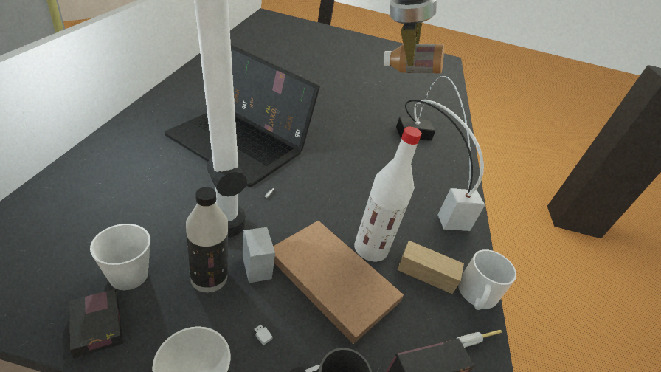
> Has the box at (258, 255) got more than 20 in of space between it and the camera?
Yes.
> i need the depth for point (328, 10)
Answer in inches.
96.3 in.
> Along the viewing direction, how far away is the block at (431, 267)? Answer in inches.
31.0 in.
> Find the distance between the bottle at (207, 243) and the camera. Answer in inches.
24.6 in.
